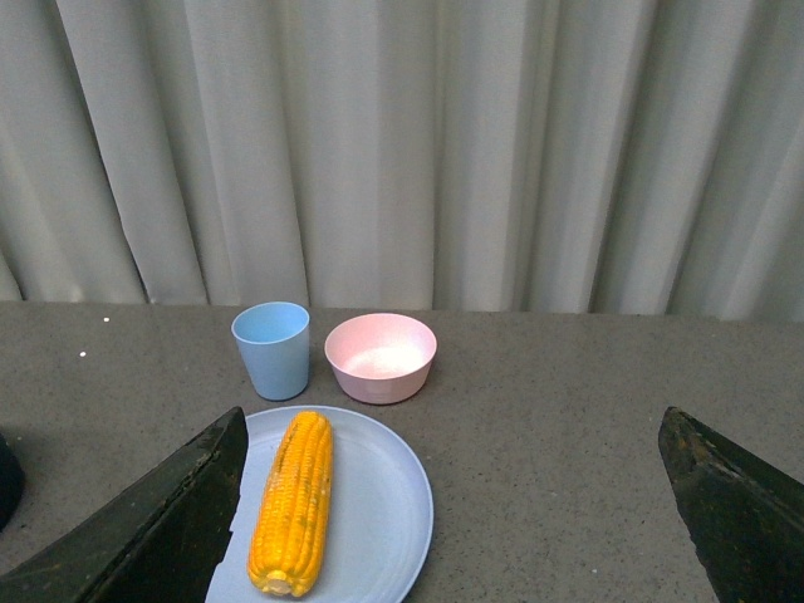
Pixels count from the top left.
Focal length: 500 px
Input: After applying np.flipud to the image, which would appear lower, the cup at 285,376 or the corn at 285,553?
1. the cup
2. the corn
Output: 1
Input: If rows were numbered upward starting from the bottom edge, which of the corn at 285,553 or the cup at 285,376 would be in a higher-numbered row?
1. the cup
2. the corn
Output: 1
